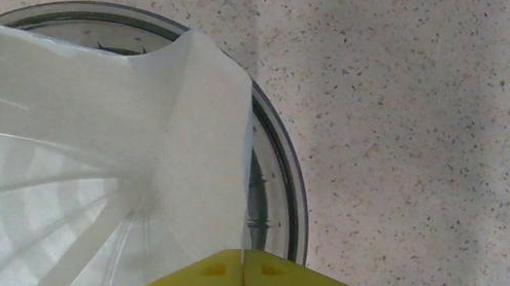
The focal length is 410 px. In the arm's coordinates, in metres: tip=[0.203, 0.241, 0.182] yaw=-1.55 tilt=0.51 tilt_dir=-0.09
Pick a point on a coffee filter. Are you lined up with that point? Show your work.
Coffee filter: at (62, 168)
Going straight down, the gripper lands at: (227, 186)
Gap right in the picture ≈ -0.046 m
Gap up in the picture ≈ 0.023 m
Picture right, in the arm's axes = (cos(yaw), sin(yaw)) = (cos(-1.55), sin(-1.55)) = (0.021, -1.000)
Picture up, in the arm's axes = (-sin(yaw), cos(yaw)) = (1.000, 0.021)
Move = gap right × picture right + gap up × picture up = -0.046 × (0.021, -1.000) + 0.023 × (1.000, 0.021) = (0.022, 0.046) m
Target = tip + move = (0.203, 0.241) + (0.022, 0.046) = (0.225, 0.287) m
Length of the move = √(0.022² + 0.046²) = 0.051 m
Lined up (within 0.02 m)? 0.051 ≥ 0.02, so no
